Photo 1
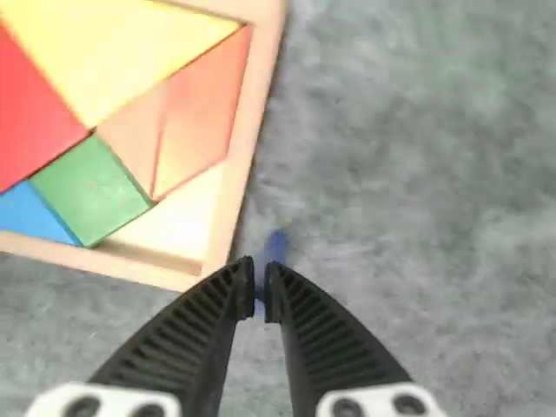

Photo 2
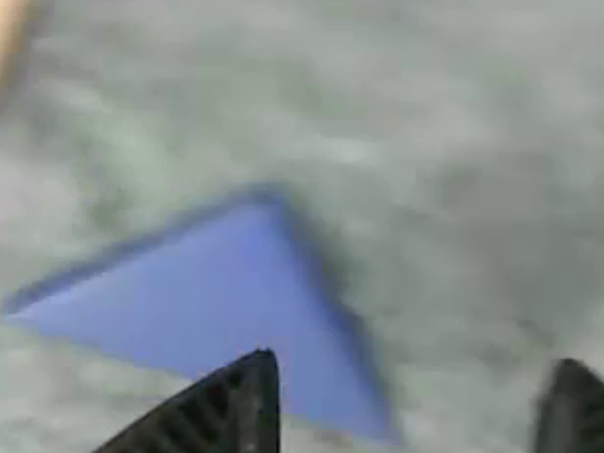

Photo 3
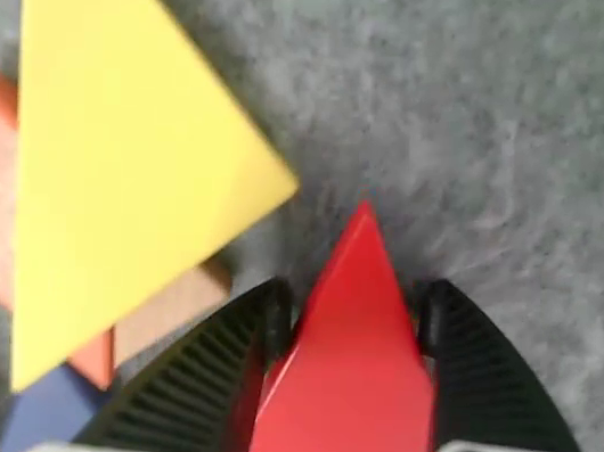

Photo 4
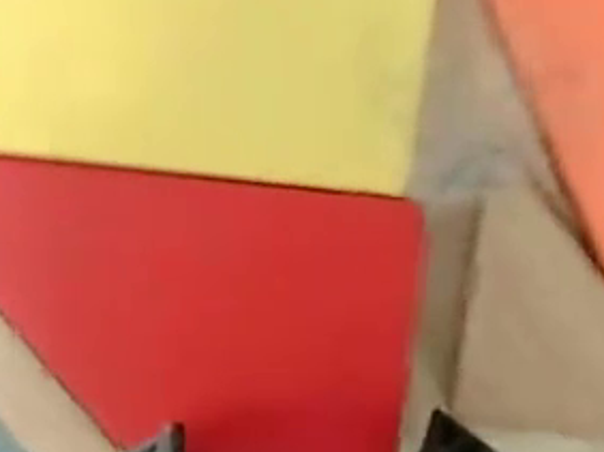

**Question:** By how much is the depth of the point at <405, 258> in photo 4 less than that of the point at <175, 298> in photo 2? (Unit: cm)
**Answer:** 3.1cm

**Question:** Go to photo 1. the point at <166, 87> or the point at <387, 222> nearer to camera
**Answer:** the point at <166, 87>

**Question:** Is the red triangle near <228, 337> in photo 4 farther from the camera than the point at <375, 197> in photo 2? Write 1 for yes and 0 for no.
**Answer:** 0

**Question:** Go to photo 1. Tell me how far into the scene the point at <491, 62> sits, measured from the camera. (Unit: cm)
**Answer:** 14.8cm

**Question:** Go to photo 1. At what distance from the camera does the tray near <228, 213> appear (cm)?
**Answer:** 16.0cm

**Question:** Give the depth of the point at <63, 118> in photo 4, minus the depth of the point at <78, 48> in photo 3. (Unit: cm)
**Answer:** 2.6cm

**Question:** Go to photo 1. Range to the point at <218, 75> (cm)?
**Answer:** 14.4cm

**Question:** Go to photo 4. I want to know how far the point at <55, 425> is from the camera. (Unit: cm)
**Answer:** 11.9cm

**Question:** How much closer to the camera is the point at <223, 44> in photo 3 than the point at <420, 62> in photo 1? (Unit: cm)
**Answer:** 5.2cm

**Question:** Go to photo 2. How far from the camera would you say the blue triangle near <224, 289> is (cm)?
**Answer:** 14.2cm

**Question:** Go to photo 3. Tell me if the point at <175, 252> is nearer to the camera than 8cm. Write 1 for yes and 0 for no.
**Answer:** 0

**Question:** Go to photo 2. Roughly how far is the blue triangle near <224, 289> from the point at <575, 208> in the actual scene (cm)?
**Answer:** 5.8cm

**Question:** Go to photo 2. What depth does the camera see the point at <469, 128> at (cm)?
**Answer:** 13.5cm

